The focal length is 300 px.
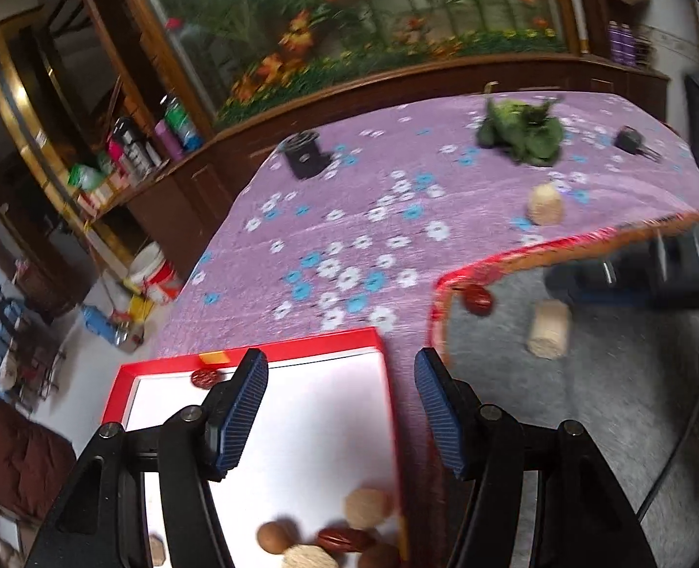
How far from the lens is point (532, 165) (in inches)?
11.97

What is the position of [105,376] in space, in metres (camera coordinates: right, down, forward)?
(-1.643, 0.647, 1.477)

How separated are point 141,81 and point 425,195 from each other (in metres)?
1.547

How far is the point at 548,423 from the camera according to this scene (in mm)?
136

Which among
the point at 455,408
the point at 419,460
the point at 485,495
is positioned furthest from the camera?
the point at 419,460

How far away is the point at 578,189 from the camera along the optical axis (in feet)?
0.817

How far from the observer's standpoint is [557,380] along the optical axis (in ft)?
0.490

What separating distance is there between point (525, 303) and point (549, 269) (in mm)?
40

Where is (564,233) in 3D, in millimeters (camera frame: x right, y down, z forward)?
(197, -44, 221)

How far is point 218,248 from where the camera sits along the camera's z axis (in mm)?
386

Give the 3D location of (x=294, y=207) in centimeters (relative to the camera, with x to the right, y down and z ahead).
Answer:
(-7.6, -10.5, 40.1)

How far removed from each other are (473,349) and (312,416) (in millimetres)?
116

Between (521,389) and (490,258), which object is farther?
(490,258)

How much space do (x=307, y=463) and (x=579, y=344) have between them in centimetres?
19.5

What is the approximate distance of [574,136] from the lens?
32.2 cm

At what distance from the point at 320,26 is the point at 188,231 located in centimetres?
117.8

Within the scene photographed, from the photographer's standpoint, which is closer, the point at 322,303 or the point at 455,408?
the point at 455,408

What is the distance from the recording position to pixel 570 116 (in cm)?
35.7

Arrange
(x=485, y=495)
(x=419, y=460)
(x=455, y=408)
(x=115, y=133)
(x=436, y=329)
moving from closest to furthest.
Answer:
1. (x=485, y=495)
2. (x=455, y=408)
3. (x=419, y=460)
4. (x=436, y=329)
5. (x=115, y=133)

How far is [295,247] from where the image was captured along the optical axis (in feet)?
1.108

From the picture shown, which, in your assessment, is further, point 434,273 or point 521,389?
point 434,273

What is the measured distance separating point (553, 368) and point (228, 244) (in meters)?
0.390

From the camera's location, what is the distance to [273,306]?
286 mm
